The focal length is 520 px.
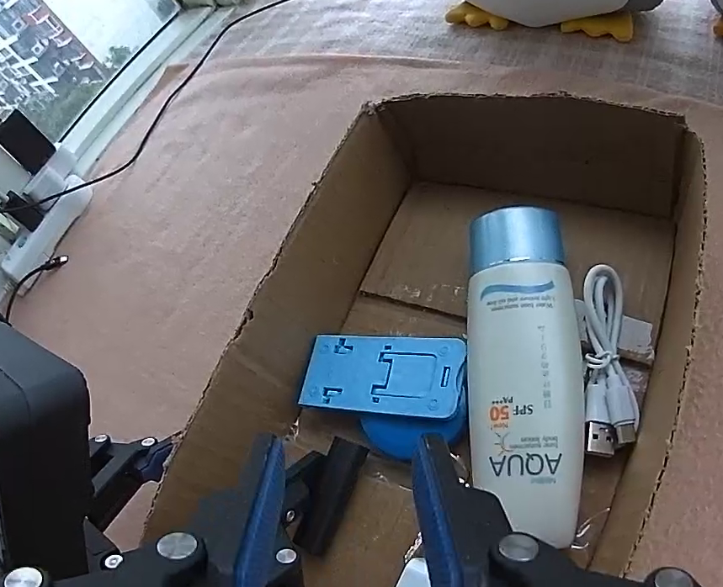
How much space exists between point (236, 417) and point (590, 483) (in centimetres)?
15.4

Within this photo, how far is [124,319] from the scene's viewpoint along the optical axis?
355 millimetres

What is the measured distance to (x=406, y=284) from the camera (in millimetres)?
265

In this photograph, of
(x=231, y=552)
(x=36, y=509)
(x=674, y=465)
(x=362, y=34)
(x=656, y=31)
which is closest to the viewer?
(x=231, y=552)

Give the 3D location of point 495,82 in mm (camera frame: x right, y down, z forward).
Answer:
(91, -143, 325)

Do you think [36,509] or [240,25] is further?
[240,25]

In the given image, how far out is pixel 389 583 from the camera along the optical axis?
19.4 centimetres

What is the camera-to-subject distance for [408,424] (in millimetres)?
215

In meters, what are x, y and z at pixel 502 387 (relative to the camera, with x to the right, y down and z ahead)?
(0.054, 0.035, 0.192)

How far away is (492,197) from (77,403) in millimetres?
229

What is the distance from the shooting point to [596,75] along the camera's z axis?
0.30 metres

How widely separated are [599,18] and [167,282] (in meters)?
0.37

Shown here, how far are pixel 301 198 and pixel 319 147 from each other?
47 millimetres

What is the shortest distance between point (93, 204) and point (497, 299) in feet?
1.39

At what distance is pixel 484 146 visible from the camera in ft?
0.84

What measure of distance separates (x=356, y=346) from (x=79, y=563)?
156 mm

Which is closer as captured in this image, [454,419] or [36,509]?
[36,509]

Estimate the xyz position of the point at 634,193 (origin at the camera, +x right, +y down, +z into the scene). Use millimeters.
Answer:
(133, -49, 226)

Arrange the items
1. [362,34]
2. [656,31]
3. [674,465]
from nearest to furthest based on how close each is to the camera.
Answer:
[674,465], [656,31], [362,34]

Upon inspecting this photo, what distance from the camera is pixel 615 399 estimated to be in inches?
7.15

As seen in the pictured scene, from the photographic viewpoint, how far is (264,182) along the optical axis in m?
0.36

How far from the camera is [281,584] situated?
155 mm

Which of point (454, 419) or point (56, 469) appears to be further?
point (454, 419)
